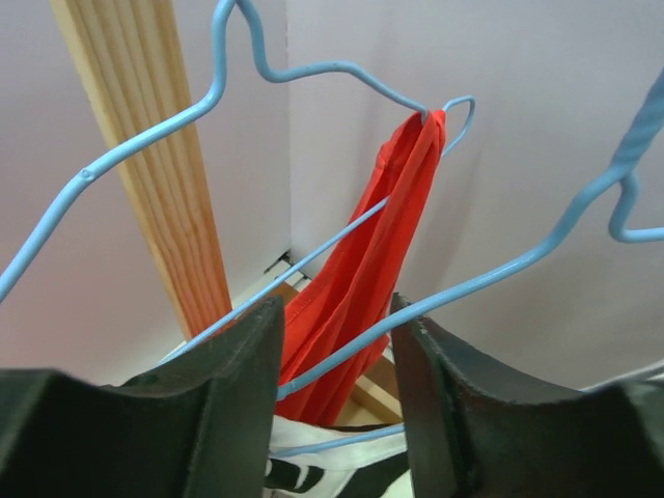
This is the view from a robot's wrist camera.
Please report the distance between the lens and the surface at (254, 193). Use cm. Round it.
57 centimetres
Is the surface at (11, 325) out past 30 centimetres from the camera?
Yes
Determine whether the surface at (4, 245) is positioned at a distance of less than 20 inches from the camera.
Yes
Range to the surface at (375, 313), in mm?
336 millimetres
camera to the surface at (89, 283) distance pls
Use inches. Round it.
17 inches
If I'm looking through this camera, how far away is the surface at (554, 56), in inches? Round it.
12 inches
